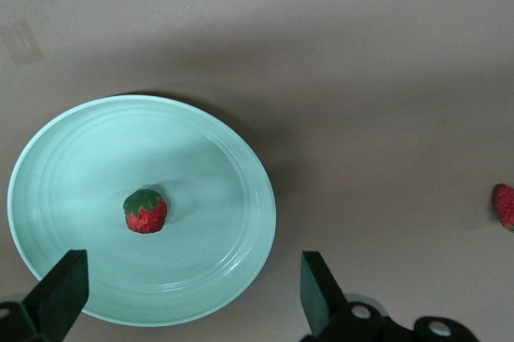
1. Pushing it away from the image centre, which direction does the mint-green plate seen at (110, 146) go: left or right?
Left
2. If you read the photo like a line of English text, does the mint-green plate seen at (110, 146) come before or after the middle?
Before
